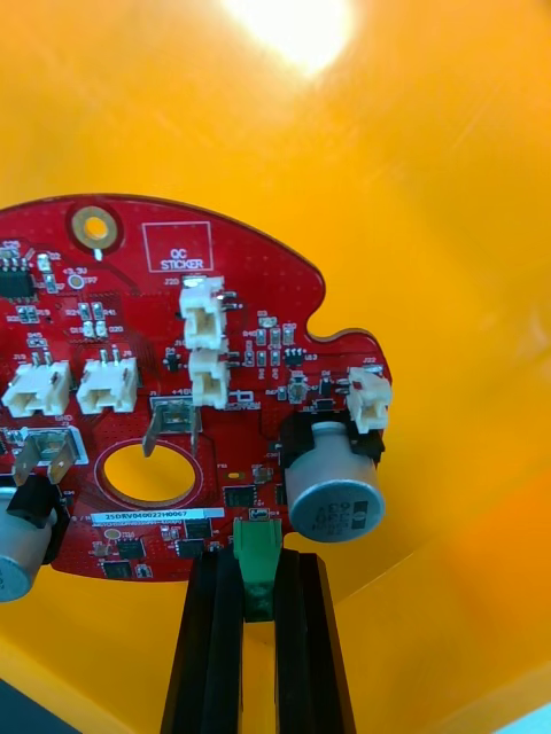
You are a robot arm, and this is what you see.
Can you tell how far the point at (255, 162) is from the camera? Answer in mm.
156 millimetres.
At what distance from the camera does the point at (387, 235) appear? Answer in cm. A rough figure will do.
16 centimetres.
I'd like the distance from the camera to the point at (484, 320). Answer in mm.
169 millimetres.
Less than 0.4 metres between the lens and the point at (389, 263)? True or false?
True.
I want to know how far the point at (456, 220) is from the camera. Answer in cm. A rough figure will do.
16 centimetres.
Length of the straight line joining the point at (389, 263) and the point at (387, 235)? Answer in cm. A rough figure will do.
1 centimetre.
